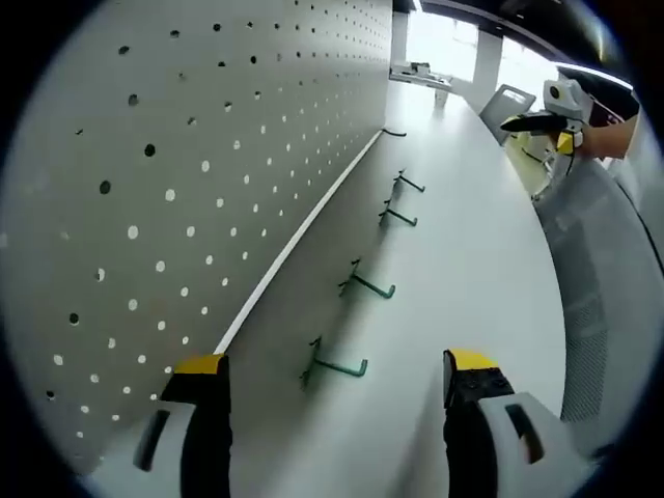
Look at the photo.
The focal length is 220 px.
1. How far is pixel column 468, row 122 away from pixel column 242, row 228?
1) 61.8 inches
2) 196.6 inches
3) 110.2 inches
4) 34.7 inches
4)
2. Pixel column 323, row 192 closer than pixel column 468, row 122?
1) No
2) Yes
2)
3. Depth estimate for pixel column 493, row 308, please.
1) 11.8 inches
2) 6.8 inches
2)
4. Less than 10 inches from the camera: is that where pixel column 269, row 197 is?
1) Yes
2) No
1)
